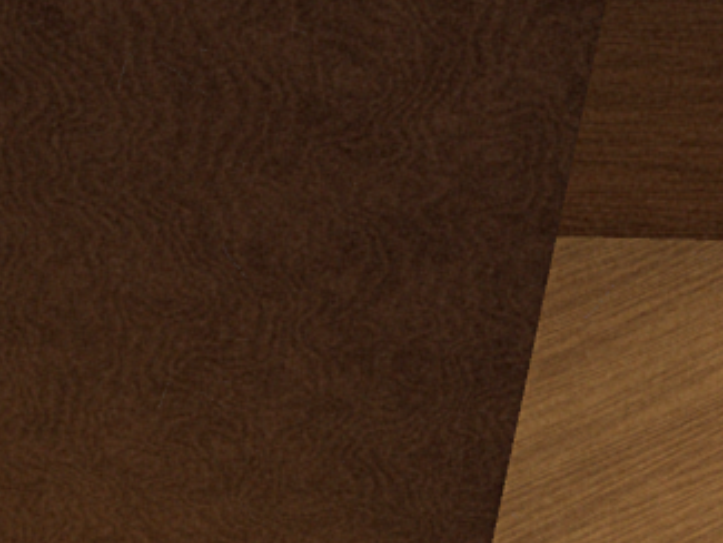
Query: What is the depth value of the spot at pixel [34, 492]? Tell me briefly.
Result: Looks like 40.8 centimeters.
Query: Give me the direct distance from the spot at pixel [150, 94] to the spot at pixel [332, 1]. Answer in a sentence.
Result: I'd say 4.9 centimeters.
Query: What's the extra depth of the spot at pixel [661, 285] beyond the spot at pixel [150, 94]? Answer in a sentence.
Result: The spot at pixel [661, 285] is 40.2 centimeters farther back.
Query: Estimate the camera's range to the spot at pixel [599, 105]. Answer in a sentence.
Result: The depth is 64.0 centimeters.
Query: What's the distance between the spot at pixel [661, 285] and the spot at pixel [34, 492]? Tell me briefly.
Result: Straight line: 39.6 centimeters.
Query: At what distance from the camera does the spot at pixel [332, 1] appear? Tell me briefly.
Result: Approximately 27.2 centimeters.
